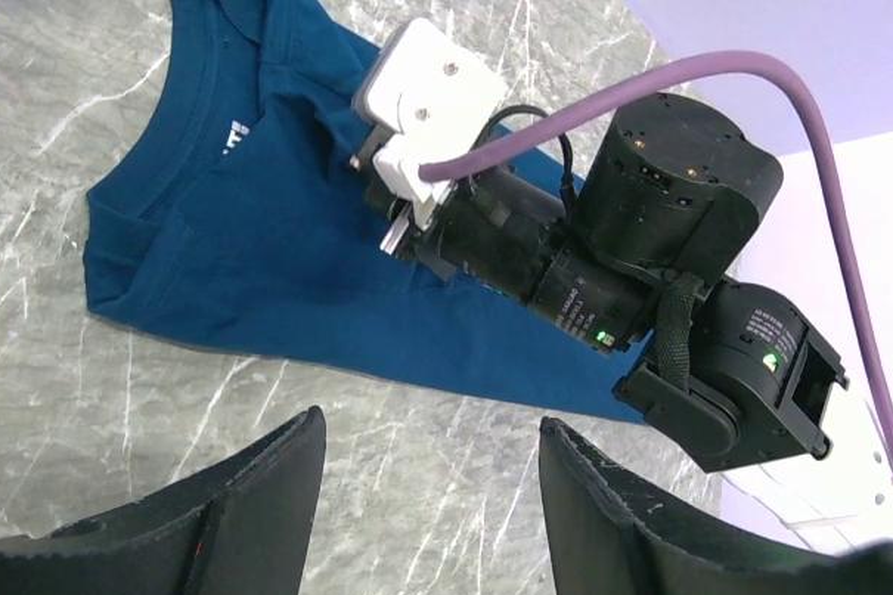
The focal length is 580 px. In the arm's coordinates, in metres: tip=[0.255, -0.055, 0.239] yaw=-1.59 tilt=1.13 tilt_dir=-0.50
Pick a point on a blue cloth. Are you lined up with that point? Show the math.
Blue cloth: at (235, 235)
Going straight down, the gripper lands at: (151, 400)
Gap right in the picture ~ 0.038 m
Gap up in the picture ~ 0.097 m
Picture right, in the arm's axes = (cos(yaw), sin(yaw)) = (cos(-1.59), sin(-1.59)) = (-0.019, -1.000)
Picture up, in the arm's axes = (-sin(yaw), cos(yaw)) = (1.000, -0.019)
Move = gap right * picture right + gap up * picture up = 0.038 * (-0.019, -1.000) + 0.097 * (1.000, -0.019) = (0.096, -0.040) m
Goal = tip + move = (0.255, -0.055) + (0.096, -0.040) = (0.351, -0.095) m
Distance to move = sqrt(0.096**2 + (-0.040)**2) = 0.104 m
Lined up (within 0.02 m)? 0.104 >= 0.02, so no
